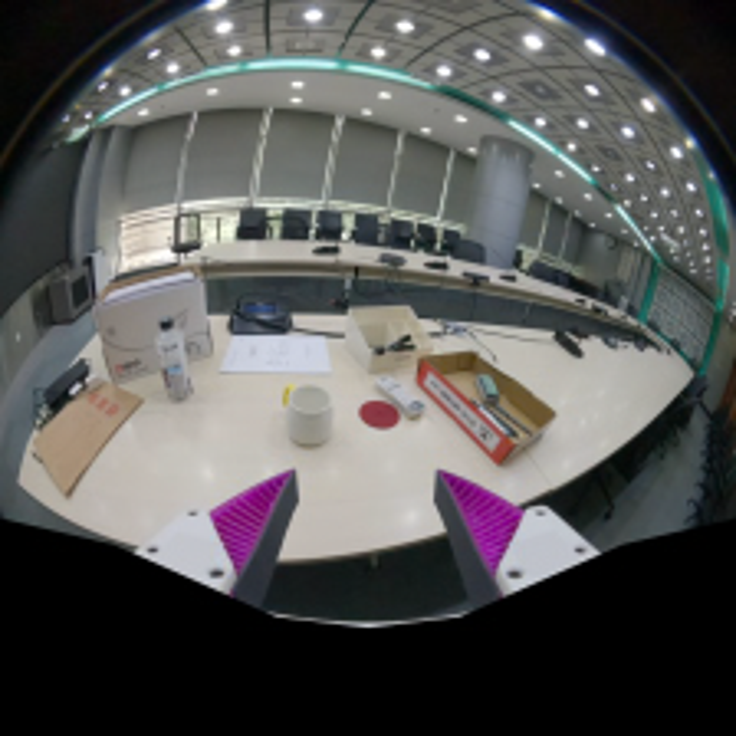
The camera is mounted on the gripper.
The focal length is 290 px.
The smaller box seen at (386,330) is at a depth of 0.842 m.
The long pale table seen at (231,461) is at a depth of 0.452 m.
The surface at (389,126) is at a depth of 4.172 m.
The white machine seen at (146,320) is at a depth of 0.522 m.
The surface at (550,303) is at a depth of 2.652 m.
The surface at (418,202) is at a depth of 5.484 m.
